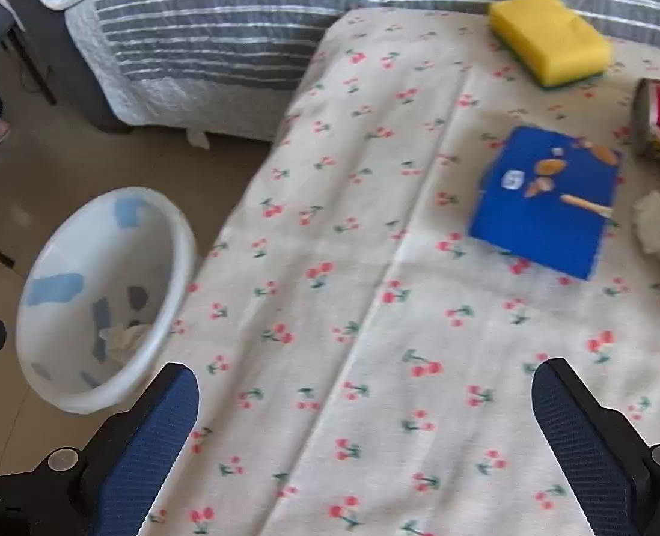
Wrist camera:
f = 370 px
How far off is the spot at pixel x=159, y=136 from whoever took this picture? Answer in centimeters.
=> 84.5 centimeters.
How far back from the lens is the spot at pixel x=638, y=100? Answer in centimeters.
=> 21.3 centimeters.
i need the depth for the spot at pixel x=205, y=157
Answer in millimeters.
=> 776 millimeters.
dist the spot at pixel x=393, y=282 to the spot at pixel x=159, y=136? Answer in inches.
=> 30.7 inches.
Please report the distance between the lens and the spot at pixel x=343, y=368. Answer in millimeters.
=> 215 millimeters.
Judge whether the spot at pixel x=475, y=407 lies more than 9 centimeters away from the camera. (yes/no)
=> Yes.
